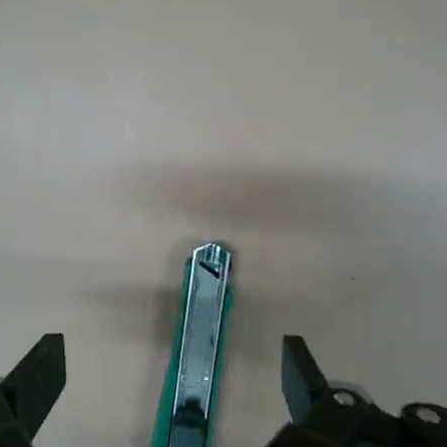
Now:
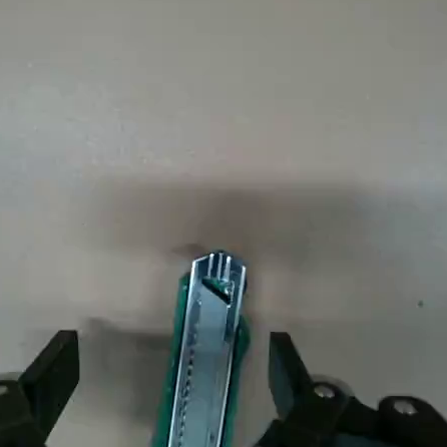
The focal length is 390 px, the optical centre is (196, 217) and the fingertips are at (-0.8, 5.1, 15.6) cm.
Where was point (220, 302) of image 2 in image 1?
[213, 277]
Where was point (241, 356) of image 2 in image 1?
[226, 313]
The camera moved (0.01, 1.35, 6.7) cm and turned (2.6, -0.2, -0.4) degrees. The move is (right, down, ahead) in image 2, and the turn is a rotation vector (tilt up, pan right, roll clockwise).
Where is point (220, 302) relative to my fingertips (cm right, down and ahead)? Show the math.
Match in image 1: (213, 277)
Lens distortion: small
With the camera's turn undone = (213, 277) rotated by (-2.6, 0.2, 0.4) degrees = (214, 295)
Shift in y = 295 - 302 = -7 px, too small to triangulate
Depth ≈ 15.1 cm
Right of the camera = (x - centre x) * depth / focal length = (220 - 196) * 15.1 / 390 = 0.9 cm
Down from the camera = (y - centre y) * depth / focal length = (302 - 217) * 15.1 / 390 = 3.3 cm
Offset = (right, down, depth) - fingertips = (0.9, 3.3, 15.1) - (-0.8, 5.1, 15.6) = (1.7, -1.8, -0.5) cm
Would the fingertips close on that exact spot? no
